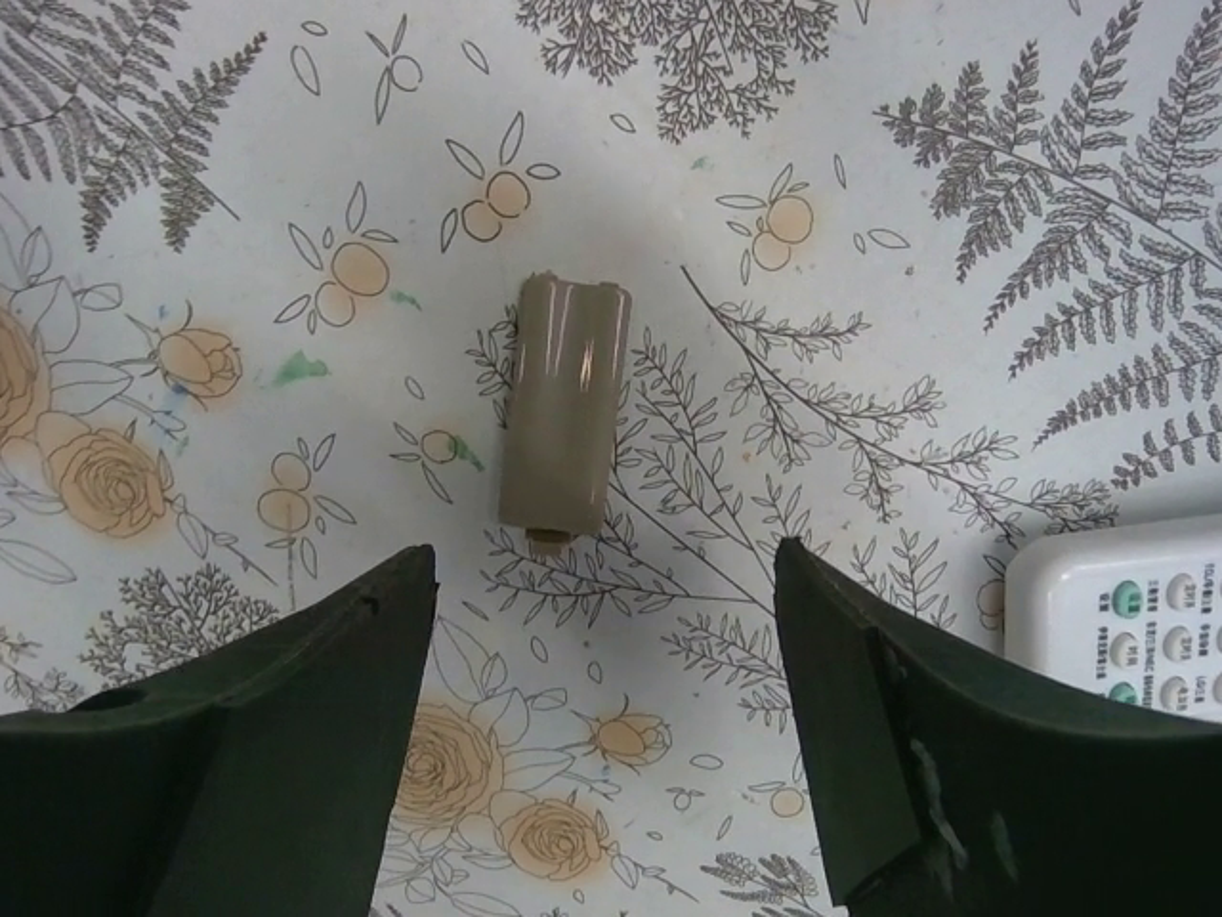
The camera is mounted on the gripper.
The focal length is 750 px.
- the small beige battery cover span: 62 millimeters
- measured depth of the small white remote: 162 millimeters
- the small beige battery cover grip opening: 24 millimeters
- the small beige battery cover depth value: 167 millimeters
